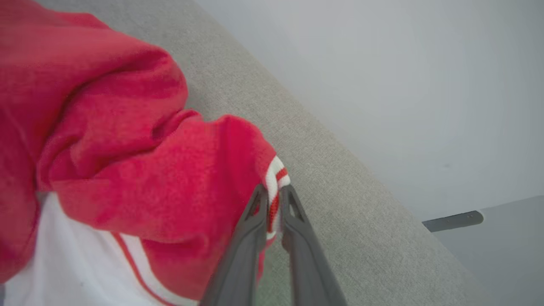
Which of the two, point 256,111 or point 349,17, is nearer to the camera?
point 256,111

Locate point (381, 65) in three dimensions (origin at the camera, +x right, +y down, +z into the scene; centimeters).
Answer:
(18.2, -14.3, 34.0)

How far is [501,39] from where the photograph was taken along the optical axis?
0.766 ft

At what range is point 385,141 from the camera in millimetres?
414

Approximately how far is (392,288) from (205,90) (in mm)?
285

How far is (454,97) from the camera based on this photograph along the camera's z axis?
300 millimetres

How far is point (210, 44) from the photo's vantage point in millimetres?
281

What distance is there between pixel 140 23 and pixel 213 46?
3.55 inches

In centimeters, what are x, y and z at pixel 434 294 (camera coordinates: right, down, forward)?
(18.1, 15.7, 22.3)

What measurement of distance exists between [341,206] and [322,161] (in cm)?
5.5

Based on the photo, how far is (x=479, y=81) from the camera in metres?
0.270

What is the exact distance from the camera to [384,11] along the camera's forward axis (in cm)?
29.5

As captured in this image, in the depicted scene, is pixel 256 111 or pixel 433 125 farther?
pixel 433 125

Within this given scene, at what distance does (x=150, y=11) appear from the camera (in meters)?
0.274

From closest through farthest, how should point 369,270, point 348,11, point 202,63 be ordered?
point 369,270 < point 202,63 < point 348,11

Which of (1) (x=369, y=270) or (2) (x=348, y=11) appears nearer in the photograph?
(1) (x=369, y=270)

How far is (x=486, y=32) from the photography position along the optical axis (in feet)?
0.783

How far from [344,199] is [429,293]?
0.449 ft

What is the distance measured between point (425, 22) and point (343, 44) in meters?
0.121

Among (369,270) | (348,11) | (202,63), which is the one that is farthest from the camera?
(348,11)

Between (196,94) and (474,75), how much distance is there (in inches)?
14.17

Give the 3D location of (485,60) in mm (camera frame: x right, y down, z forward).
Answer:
(275, -118, 254)

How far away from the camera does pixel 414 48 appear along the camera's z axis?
0.298m
